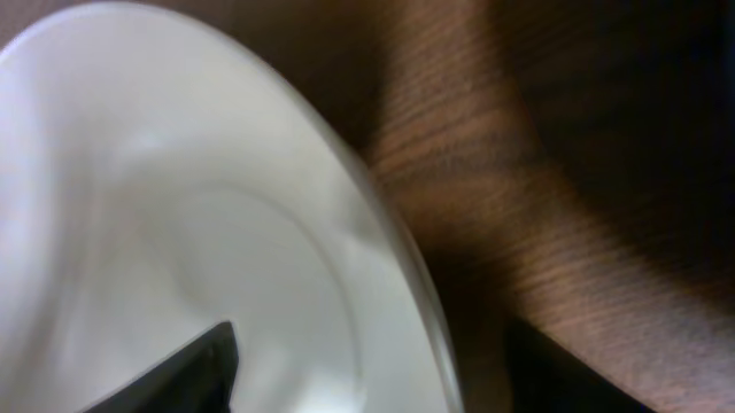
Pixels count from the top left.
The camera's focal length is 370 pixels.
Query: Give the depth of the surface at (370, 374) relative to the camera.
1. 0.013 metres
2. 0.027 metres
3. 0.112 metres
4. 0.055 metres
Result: 3. 0.112 metres
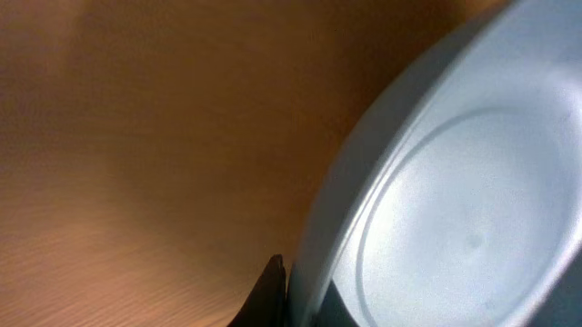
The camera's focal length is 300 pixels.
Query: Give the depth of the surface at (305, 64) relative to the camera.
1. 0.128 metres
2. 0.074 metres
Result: 1. 0.128 metres
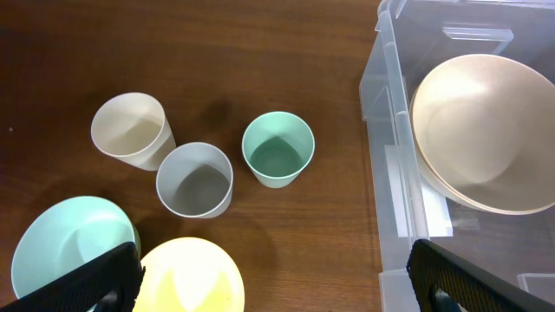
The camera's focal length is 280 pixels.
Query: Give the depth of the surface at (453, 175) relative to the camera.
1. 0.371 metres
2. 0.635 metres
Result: 1. 0.371 metres
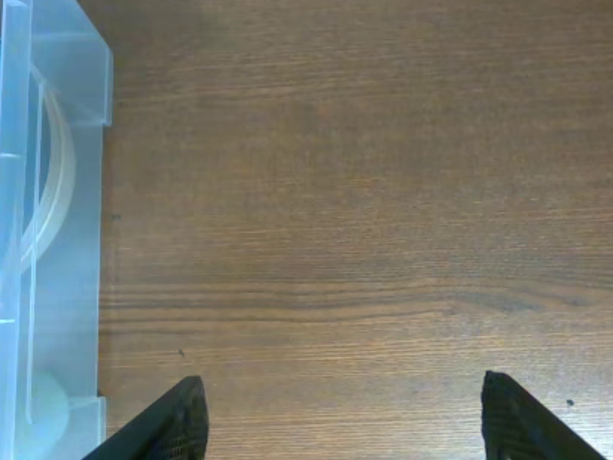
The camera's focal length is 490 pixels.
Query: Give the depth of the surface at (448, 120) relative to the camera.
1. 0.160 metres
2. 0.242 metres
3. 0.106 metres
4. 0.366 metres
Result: 4. 0.366 metres
